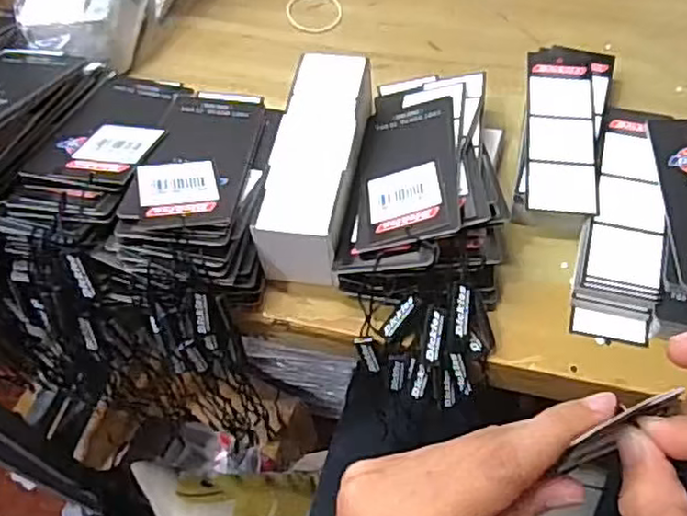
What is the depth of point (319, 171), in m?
0.33
